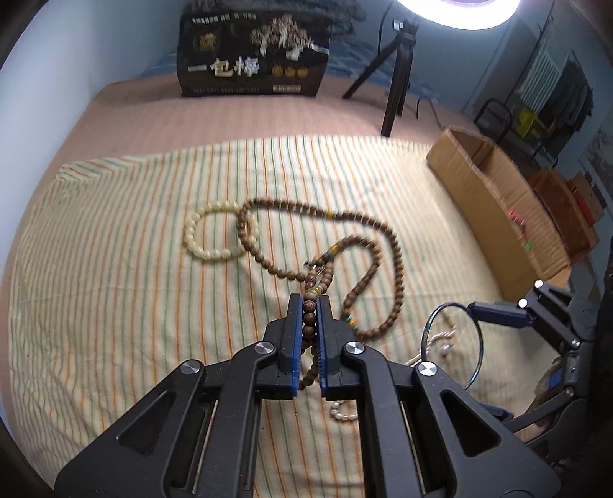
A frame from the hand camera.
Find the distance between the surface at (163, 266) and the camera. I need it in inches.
~6in
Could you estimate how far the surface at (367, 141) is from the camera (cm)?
~29cm
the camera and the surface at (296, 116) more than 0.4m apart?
nope
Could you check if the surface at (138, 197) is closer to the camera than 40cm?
yep
